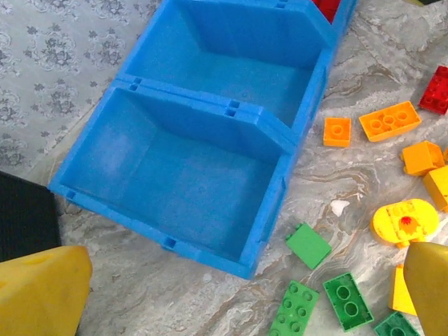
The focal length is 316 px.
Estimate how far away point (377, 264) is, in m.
0.34
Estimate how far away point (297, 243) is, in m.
0.34
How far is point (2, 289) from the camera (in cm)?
6.7
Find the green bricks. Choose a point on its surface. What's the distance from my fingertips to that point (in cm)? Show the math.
Where the fingertips would meet: at (245, 262), depth ≈ 9.3 cm
Green bricks: at (345, 301), depth ≈ 32.0 cm
Ahead = object depth - fingertip depth = 32.0 - 9.3 = 22.7 cm
Right of the fingertips ≈ 10.6 cm
Down from the fingertips ≈ 12.6 cm
Total distance = √(ahead² + right² + down²) = √(22.7² + 10.6² + 12.6²) = 28.0 cm
